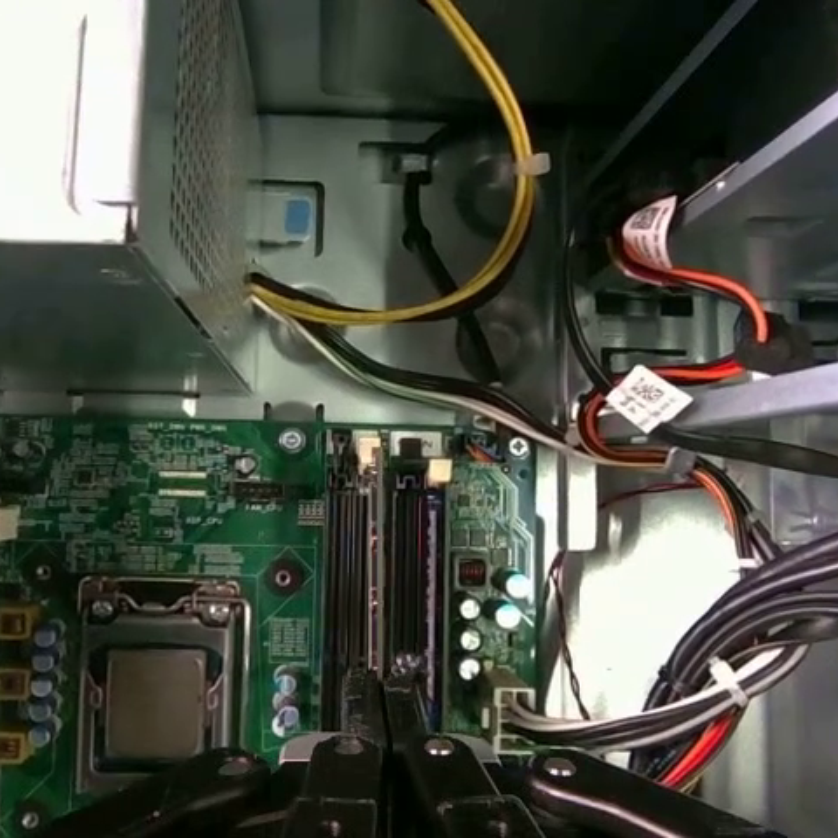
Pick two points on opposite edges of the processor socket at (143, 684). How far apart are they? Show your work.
Physical size ≈ 4.8 cm
Opposite edges: (85, 684), (244, 685)
Apparent size = √((244 − 85)² + (685 − 684)²) = 159 px
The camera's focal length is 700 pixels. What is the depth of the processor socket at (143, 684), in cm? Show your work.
Distance = focal length × physical size / apparent size = 700 × 4.8 / 159 = 21.1 cm
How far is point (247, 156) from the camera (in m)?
0.194
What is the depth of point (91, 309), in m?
0.115
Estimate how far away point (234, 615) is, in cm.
21.5
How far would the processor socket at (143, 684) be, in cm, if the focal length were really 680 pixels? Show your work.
Distance = focal length × physical size / apparent size = 680 × 4.8 / 159 = 20.5 cm
